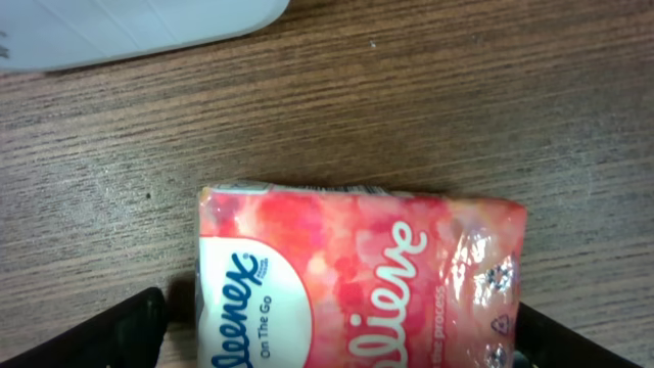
(1) If the arm reached for the image centre instead of the white scanner, which way would it be off from the white scanner, right or left?
Solution: Right.
(2) Pushing the white scanner from its left side in the image, would it travel toward the edge or the middle of the photo?
Solution: The middle.
